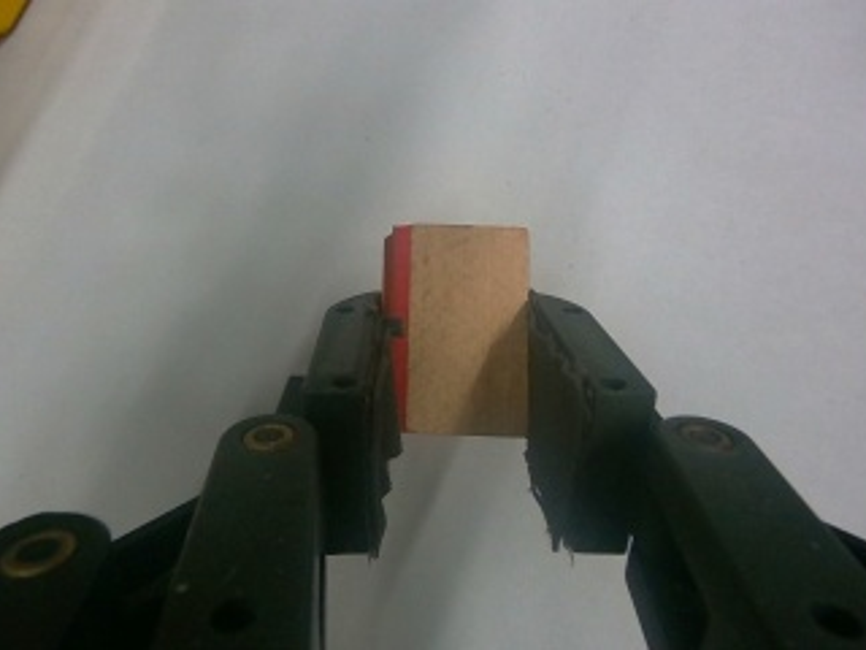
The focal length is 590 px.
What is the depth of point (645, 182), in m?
0.15
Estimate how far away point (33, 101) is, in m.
0.16
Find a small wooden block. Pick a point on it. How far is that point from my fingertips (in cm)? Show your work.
Where the fingertips would meet: at (448, 364), depth ≈ 11.4 cm
Small wooden block: at (456, 264), depth ≈ 8.6 cm
Forward = object depth - fingertip depth = 8.6 - 11.4 = -2.8 cm
Right of the fingertips ≈ -0.1 cm
Down from the fingertips ≈ -1.6 cm
Distance = sqrt(forward^2 + right^2 + down^2) = sqrt((-2.8)^2 + (-0.1)^2 + (-1.6)^2) = 3.2 cm
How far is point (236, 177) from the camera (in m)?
0.15
